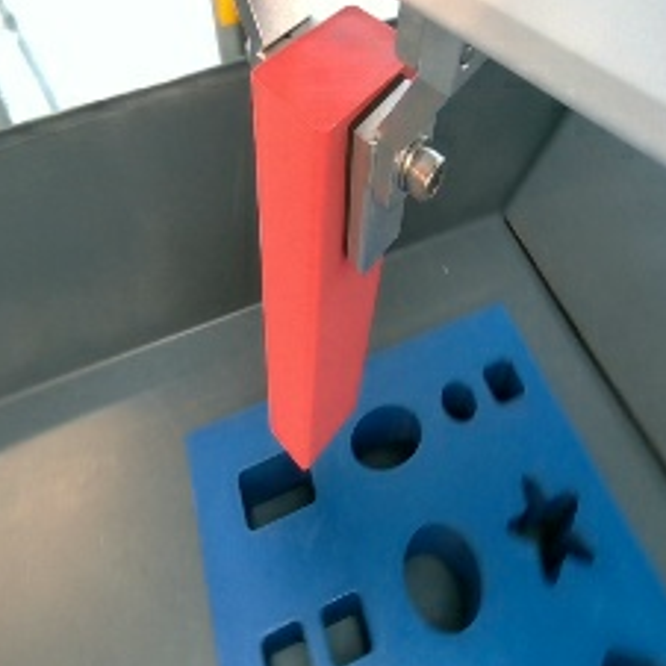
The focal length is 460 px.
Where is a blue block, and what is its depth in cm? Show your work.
Position in the image: (458, 458)
Endpoints: (204, 547), (604, 489)
Span in pixels = √((604 - 204)² + (547 - 489)²) = 404 px
Physical span ≈ 22.9 cm
Distance from the camera = focal length · physical span / span in pixels = 460 · 22.9 / 404 = 26.1 cm
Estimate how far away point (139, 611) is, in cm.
28.8
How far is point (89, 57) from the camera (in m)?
0.368
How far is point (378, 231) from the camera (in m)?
0.132
